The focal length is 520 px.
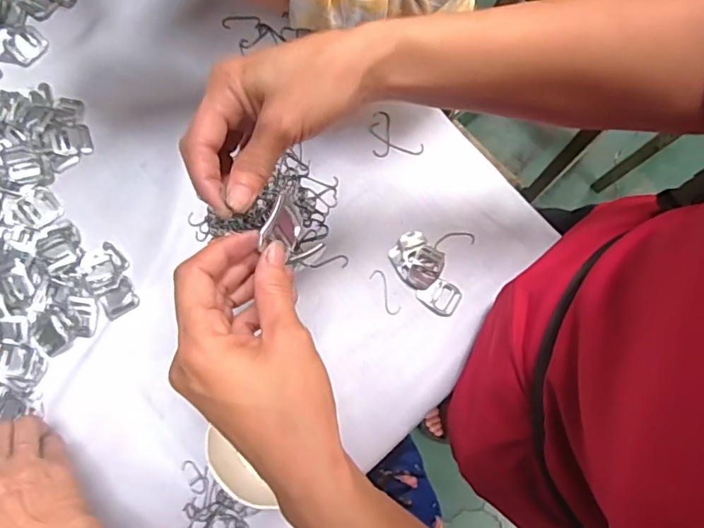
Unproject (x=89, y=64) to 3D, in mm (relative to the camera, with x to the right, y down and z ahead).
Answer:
(-265, -202, 529)

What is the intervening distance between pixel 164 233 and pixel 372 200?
19.7 cm

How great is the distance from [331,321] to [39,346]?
25.8 centimetres

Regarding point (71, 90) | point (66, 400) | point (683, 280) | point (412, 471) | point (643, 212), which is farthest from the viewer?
point (412, 471)

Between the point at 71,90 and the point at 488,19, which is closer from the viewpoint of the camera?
the point at 488,19

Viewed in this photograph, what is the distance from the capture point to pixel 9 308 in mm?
464

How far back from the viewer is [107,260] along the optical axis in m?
0.479

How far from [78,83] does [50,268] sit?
0.192 meters

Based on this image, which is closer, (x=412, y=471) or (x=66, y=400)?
(x=66, y=400)

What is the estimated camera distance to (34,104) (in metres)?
0.511

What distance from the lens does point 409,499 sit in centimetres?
85.2

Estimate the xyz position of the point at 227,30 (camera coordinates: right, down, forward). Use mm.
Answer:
(-127, -238, 533)

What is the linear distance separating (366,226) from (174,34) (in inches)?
11.04

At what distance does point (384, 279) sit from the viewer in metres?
0.483

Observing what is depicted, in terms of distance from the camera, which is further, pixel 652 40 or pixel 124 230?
pixel 124 230

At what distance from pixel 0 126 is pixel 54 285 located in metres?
0.169

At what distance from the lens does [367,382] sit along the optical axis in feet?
1.531

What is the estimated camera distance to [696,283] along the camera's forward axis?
0.637 ft

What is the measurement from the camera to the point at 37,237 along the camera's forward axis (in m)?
0.476

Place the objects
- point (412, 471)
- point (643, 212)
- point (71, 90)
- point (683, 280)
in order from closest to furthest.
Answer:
point (683, 280) < point (643, 212) < point (71, 90) < point (412, 471)

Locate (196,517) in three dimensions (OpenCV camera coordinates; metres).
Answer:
(-0.129, 0.211, 0.436)

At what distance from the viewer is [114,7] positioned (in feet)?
1.779

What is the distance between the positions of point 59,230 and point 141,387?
16.3cm
